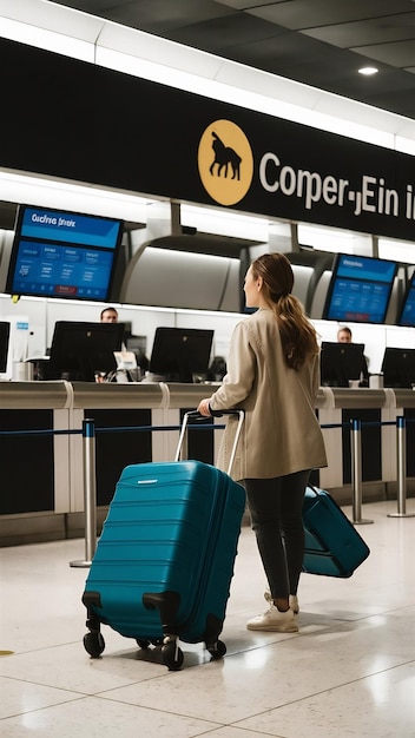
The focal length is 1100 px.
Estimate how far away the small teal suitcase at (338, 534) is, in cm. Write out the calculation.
Edges: (325, 491), (326, 576)
True span ~ 35.9 cm
Span in pixels = sqrt((326 - 325)**2 + (576 - 491)**2) = 85 px
Distance = focal length * true span / span in pixels = 1100 * 35.9 / 85 = 464.6 cm
